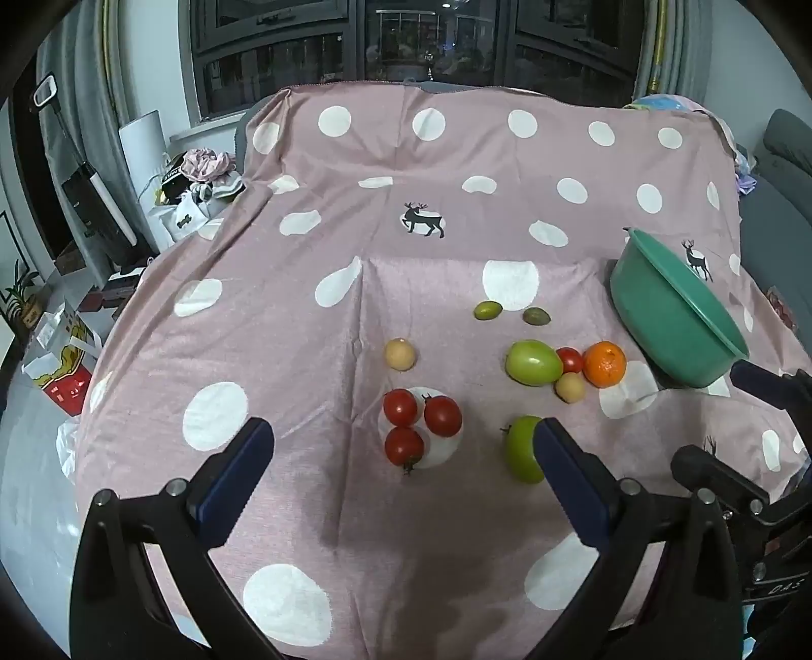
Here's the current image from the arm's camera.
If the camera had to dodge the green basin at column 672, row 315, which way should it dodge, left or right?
left
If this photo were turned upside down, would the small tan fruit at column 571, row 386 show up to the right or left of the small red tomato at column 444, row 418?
left
